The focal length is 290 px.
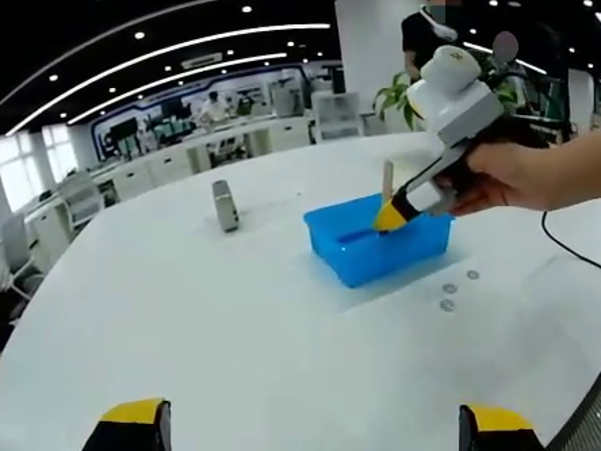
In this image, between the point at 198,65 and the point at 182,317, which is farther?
the point at 198,65

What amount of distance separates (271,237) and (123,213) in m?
0.64

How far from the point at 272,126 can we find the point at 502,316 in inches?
105.09

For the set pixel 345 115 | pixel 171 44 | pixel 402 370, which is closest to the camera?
pixel 402 370

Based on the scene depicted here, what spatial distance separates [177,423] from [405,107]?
828mm

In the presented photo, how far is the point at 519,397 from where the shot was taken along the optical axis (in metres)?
0.14

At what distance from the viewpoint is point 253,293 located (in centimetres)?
32.9

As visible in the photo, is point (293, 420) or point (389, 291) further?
point (389, 291)

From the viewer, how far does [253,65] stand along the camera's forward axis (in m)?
4.80

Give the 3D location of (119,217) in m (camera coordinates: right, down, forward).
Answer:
(-0.568, -0.045, 0.772)

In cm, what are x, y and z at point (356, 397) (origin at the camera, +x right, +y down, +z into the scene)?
(4.2, 13.0, 18.7)

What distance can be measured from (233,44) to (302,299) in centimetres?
556.9

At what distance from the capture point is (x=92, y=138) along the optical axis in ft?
15.47

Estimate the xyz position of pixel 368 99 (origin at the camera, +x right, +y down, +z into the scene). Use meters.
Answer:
(0.801, -1.564, 3.195)

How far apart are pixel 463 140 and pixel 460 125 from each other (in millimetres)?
14

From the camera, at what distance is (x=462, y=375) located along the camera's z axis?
181 mm

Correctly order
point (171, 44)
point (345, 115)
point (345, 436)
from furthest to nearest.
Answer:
point (171, 44) → point (345, 115) → point (345, 436)

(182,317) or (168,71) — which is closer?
(182,317)

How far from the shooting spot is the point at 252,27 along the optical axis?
3.83 m

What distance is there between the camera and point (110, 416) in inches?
2.71

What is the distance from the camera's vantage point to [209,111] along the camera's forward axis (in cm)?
487.6

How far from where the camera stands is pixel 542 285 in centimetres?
24.7

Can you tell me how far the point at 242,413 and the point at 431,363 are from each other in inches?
6.35
